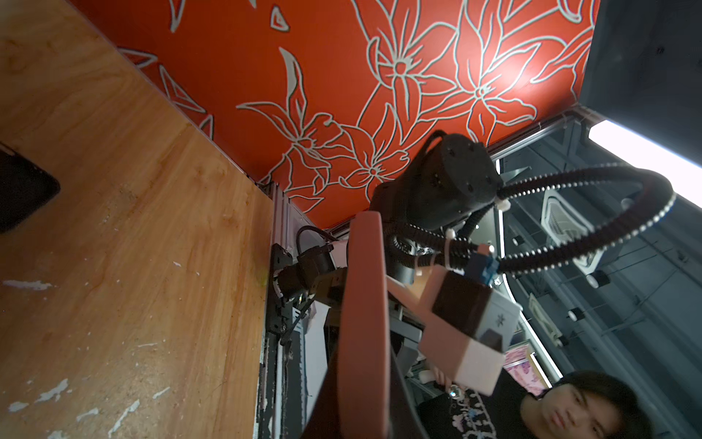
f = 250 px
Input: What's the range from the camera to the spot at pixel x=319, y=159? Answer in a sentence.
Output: The spot at pixel x=319, y=159 appears at a camera distance of 72.6 centimeters.
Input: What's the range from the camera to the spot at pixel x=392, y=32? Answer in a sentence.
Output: The spot at pixel x=392, y=32 appears at a camera distance of 54.5 centimeters.
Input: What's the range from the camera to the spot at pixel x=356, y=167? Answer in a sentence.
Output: The spot at pixel x=356, y=167 appears at a camera distance of 76.9 centimeters.
